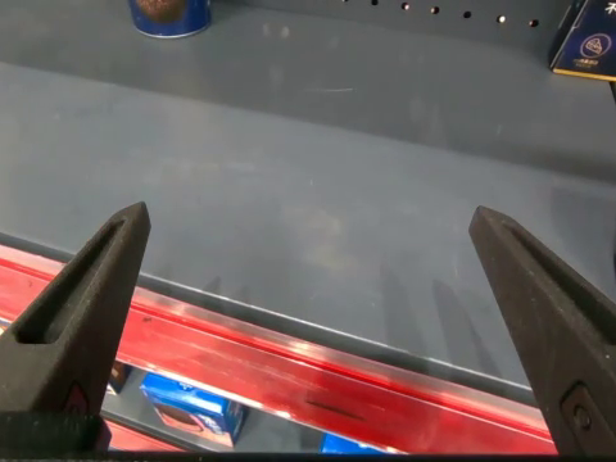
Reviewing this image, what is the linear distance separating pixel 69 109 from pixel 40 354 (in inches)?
9.25

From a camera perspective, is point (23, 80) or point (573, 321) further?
point (23, 80)

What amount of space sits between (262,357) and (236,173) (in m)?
0.100

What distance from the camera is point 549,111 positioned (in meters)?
0.269

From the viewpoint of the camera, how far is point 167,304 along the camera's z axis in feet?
0.593

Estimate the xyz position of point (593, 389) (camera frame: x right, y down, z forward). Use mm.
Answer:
(51, 28, 77)

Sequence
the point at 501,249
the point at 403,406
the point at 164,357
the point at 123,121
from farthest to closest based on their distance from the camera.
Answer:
the point at 123,121 → the point at 164,357 → the point at 403,406 → the point at 501,249

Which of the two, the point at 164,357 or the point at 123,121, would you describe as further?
the point at 123,121

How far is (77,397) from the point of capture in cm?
7.4

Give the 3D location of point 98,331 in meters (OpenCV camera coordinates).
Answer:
(-0.043, 0.021, 0.083)

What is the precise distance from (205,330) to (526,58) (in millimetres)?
287

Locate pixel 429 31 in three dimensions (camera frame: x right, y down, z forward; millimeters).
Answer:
(91, -150, 320)

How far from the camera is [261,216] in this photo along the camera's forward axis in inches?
8.28

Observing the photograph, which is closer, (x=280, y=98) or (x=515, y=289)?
(x=515, y=289)

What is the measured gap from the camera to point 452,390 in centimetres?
16.5

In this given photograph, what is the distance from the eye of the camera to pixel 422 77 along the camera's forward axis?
285 mm

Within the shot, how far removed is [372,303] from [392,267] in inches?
0.82

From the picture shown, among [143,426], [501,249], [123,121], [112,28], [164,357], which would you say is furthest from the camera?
[143,426]

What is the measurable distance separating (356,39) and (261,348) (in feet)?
0.796

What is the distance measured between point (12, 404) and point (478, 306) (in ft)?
0.565

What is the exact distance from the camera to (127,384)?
534 millimetres

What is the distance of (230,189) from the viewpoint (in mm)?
220

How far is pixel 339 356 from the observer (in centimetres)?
17.1
